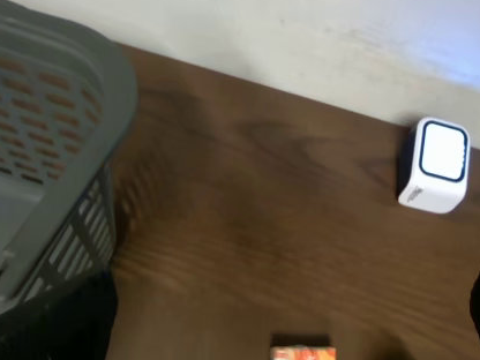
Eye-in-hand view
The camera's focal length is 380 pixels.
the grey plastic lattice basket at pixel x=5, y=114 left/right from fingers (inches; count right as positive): -10.9
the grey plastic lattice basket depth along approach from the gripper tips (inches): 10.5
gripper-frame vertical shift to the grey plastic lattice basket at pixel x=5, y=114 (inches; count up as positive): -2.0
